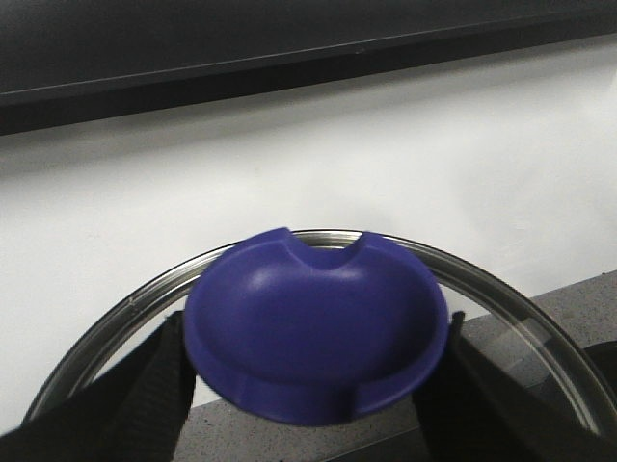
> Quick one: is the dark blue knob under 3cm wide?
no
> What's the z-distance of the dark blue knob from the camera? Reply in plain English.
10.2cm, roughly.
